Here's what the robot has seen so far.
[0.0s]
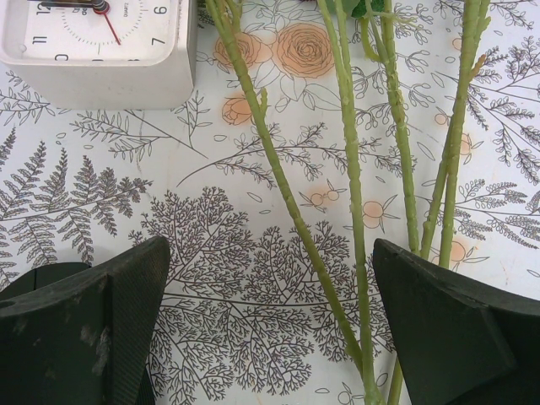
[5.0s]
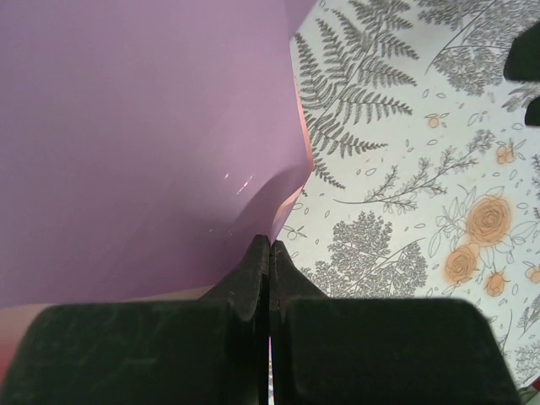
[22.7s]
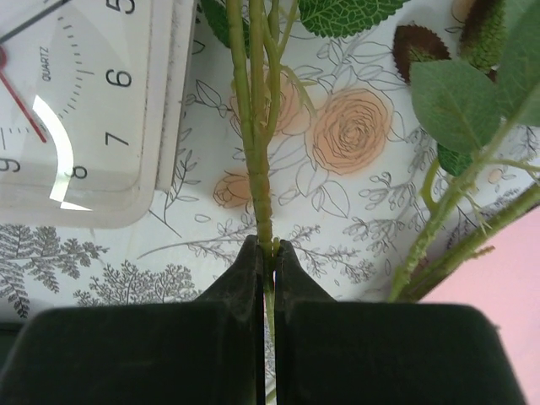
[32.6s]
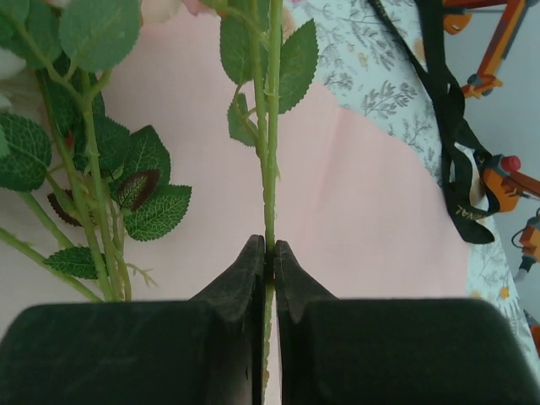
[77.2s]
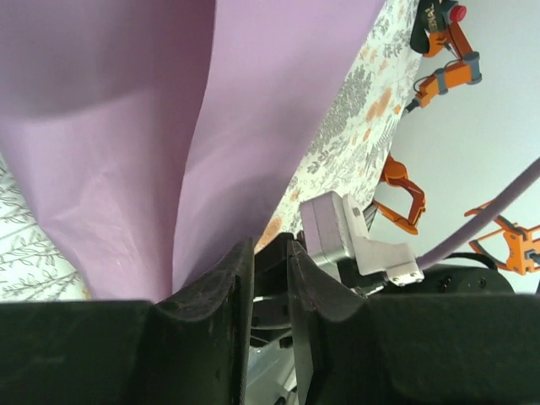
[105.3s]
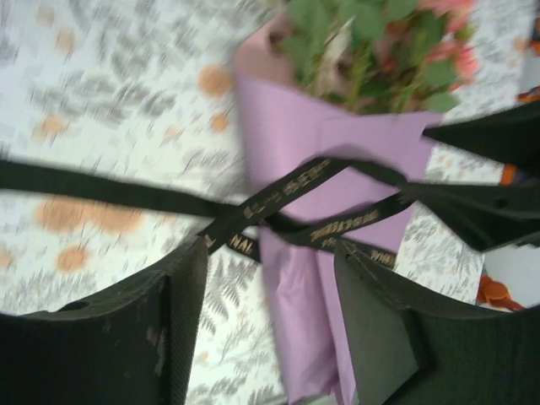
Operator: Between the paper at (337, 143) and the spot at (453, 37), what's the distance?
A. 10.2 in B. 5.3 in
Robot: A
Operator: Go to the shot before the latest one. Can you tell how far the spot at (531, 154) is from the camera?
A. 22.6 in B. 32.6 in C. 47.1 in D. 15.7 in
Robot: A
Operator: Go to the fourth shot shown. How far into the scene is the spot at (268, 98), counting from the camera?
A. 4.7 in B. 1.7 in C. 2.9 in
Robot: A
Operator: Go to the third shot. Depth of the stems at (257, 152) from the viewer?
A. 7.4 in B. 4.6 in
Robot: B
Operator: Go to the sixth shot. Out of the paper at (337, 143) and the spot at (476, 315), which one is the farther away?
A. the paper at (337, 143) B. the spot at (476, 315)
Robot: A
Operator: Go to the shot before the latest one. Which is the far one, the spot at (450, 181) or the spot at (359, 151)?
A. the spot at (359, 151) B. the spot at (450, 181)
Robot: B
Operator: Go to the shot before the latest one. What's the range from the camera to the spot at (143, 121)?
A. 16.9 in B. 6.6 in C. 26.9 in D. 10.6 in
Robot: B
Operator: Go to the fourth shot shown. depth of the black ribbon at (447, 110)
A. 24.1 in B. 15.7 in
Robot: B
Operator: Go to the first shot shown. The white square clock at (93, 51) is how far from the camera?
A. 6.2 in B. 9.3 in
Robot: A
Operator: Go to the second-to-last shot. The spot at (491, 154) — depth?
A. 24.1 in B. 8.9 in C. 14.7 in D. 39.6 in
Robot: A
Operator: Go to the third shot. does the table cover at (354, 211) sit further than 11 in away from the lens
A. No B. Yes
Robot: A
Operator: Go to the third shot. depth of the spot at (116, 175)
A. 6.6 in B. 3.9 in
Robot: B
